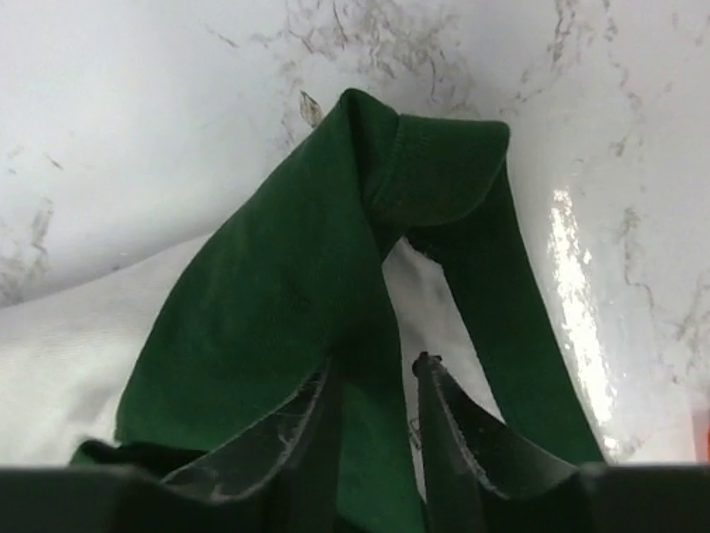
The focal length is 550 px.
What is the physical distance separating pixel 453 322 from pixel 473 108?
6.1 centimetres

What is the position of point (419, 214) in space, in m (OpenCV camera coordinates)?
(0.016, -0.012, 0.132)

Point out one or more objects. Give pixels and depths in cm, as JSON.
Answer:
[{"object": "green sleeve", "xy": [291, 266], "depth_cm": 13.7}]

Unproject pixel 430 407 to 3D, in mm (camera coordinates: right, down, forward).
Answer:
(16, 29, 110)

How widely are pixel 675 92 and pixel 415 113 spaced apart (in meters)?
0.066

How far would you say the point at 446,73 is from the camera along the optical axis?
147mm

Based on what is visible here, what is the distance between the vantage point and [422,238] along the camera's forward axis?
0.155m

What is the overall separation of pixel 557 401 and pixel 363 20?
12.1cm

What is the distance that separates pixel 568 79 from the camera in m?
0.140

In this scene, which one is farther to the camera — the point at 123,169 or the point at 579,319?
the point at 123,169

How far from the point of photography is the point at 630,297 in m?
0.150

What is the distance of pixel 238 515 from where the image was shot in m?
0.044

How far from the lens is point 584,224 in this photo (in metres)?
0.148

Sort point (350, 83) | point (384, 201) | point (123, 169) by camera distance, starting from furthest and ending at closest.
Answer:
point (123, 169) → point (350, 83) → point (384, 201)

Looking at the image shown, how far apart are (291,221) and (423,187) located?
3.3cm

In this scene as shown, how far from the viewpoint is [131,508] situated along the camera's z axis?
3.3 cm

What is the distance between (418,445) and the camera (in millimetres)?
173
